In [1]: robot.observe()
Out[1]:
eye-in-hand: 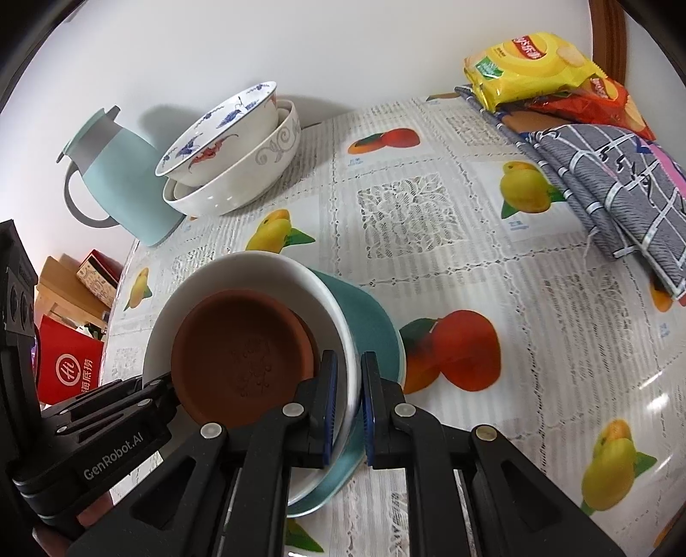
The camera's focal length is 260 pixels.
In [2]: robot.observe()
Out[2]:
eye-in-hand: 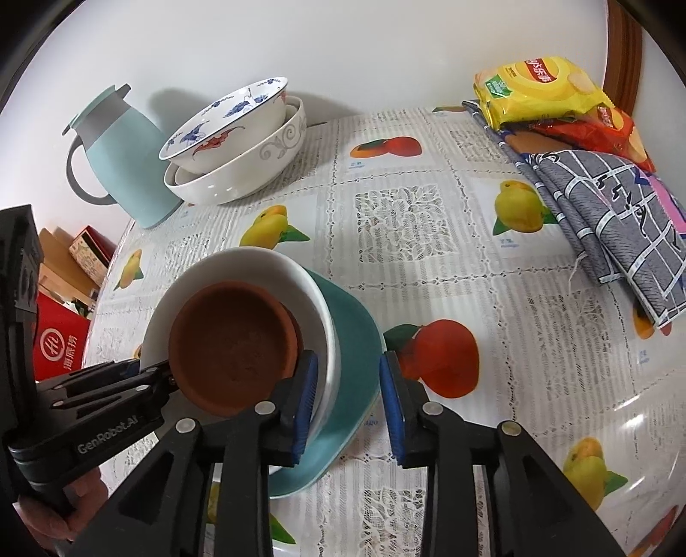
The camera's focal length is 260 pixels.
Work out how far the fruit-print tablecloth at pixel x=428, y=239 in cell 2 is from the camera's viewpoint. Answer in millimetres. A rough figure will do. 202
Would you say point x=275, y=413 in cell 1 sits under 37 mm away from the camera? no
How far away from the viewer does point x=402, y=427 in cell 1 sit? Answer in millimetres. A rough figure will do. 70
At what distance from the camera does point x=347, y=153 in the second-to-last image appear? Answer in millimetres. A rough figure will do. 270
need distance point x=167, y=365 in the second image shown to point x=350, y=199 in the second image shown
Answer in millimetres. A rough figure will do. 204
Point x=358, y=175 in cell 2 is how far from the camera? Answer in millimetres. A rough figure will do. 253
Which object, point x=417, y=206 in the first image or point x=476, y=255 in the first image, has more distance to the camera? point x=417, y=206 in the first image
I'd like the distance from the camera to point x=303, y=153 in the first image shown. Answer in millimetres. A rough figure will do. 303
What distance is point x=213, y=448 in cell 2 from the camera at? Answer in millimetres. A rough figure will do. 59
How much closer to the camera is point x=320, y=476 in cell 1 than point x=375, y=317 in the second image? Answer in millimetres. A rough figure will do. 99
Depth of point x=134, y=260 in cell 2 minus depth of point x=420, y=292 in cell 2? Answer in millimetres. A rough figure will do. 114
